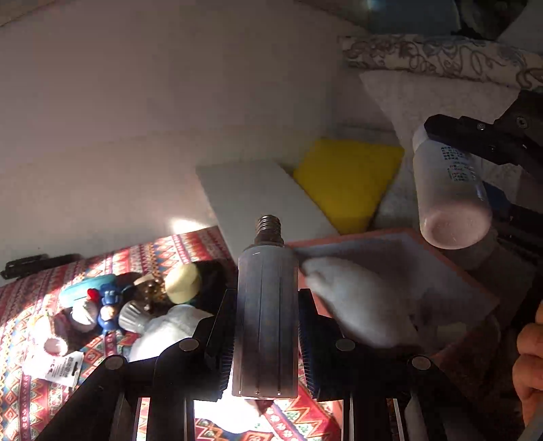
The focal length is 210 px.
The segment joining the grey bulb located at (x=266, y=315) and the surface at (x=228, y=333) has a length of 2.0 centimetres.
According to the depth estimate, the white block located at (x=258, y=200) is 49.5 centimetres from the camera.
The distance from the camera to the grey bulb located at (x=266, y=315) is 9.4 centimetres.
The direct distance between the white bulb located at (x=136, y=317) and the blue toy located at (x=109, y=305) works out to 6.7 centimetres.
